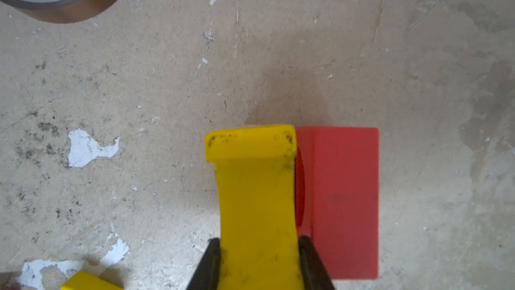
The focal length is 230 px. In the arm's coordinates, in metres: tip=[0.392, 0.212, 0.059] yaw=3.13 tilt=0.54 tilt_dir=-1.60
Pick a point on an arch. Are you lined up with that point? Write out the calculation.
Arch: at (256, 201)
Spot straight below the gripper: (253, 253)
Offset right in the image ~ 0.001 m
Offset up in the image ~ 0.023 m
Image right, in the arm's axes = (cos(yaw), sin(yaw)) = (cos(3.13), sin(3.13)) = (-1.000, 0.012)
Image up, in the arm's axes = (-sin(yaw), cos(yaw)) = (-0.012, -1.000)
Move = offset right * image right + offset up * image up = 0.001 * (-1.000, 0.012) + 0.023 * (-0.012, -1.000) = (-0.001, -0.023) m
New position = tip + move = (0.392, 0.212) + (-0.001, -0.023) = (0.391, 0.189) m
Length of the move = sqrt((-0.001)**2 + (-0.023)**2) = 0.023 m
Lined up (within 0.02 m)? 0.023 >= 0.02, so no
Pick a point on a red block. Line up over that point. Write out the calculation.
Red block: at (344, 201)
Spot straight below the gripper: (253, 253)
Offset right in the image ~ 0.037 m
Offset up in the image ~ 0.019 m
Image right, in the arm's axes = (cos(yaw), sin(yaw)) = (cos(3.13), sin(3.13)) = (-1.000, 0.012)
Image up, in the arm's axes = (-sin(yaw), cos(yaw)) = (-0.012, -1.000)
Move = offset right * image right + offset up * image up = 0.037 * (-1.000, 0.012) + 0.019 * (-0.012, -1.000) = (-0.037, -0.019) m
New position = tip + move = (0.392, 0.212) + (-0.037, -0.019) = (0.355, 0.193) m
Length of the move = sqrt((-0.037)**2 + (-0.019)**2) = 0.042 m
Lined up before the move (within 0.02 m)? 0.042 >= 0.02, so no
